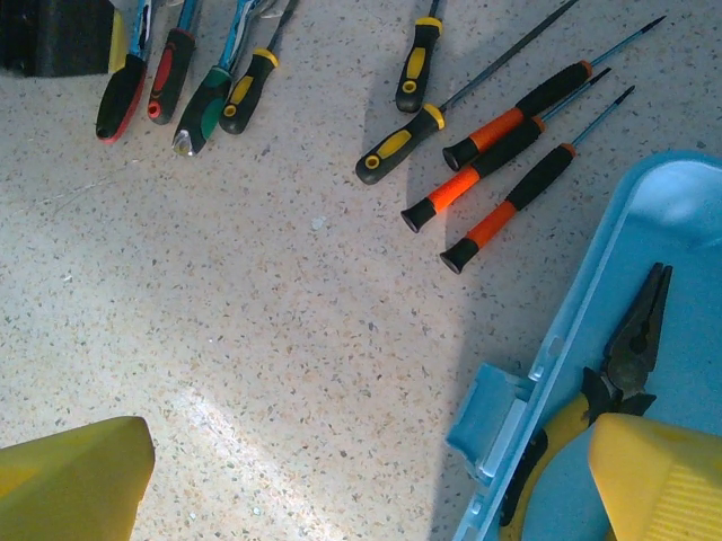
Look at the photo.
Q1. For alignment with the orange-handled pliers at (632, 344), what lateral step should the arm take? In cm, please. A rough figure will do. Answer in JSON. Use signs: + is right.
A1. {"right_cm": 13}

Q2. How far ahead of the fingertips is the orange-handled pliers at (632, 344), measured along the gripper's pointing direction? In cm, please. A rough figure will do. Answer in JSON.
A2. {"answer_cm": 11}

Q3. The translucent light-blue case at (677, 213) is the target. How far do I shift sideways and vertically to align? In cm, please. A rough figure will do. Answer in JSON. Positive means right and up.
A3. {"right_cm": 15, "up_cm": 0}

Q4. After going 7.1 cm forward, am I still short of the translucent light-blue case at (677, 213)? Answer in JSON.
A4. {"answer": true}

